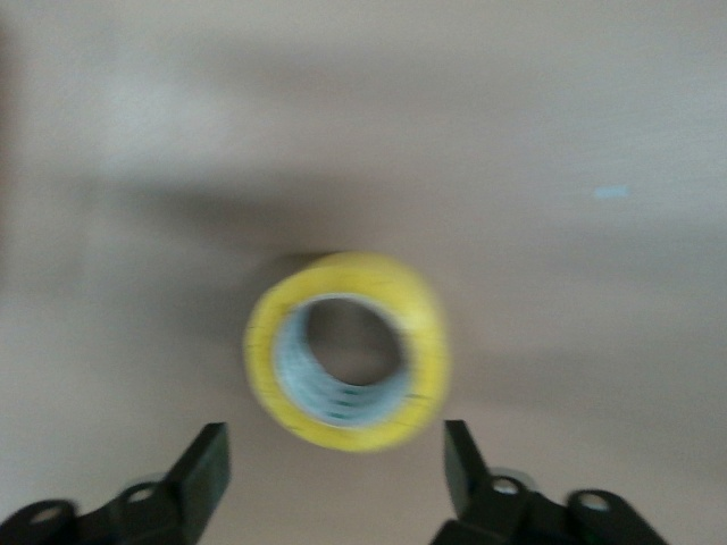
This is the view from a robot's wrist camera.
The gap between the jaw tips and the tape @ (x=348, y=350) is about 0.125m.
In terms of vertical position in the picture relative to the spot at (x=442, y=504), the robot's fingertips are further up.
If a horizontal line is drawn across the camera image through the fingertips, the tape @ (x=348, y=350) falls above it.
